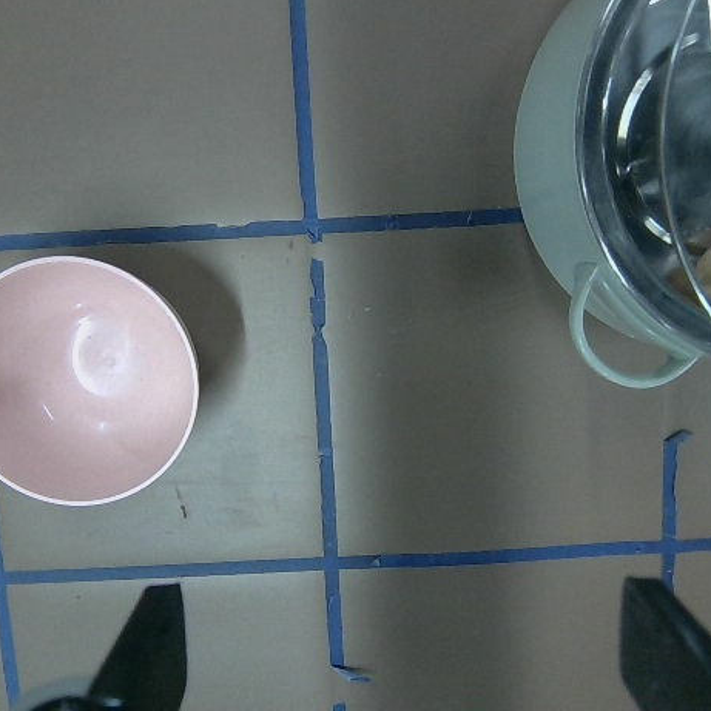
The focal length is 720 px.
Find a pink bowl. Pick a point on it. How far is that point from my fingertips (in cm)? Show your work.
Where the fingertips would meet: pixel (397, 600), depth ≈ 16.0 cm
Pink bowl: pixel (71, 363), depth ≈ 47.5 cm
Forward = object depth − fingertip depth = 47.5 − 16.0 = 31.5 cm
Right of the fingertips ≈ -19.2 cm
Down from the fingertips ≈ -4.5 cm
Straight-line distance = √(forward² + right² + down²) = √(31.5² + (-19.2)² + (-4.5)²) = 37.2 cm
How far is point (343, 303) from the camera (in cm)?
47.9
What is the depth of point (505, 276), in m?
0.475
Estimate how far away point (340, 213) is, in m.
0.468
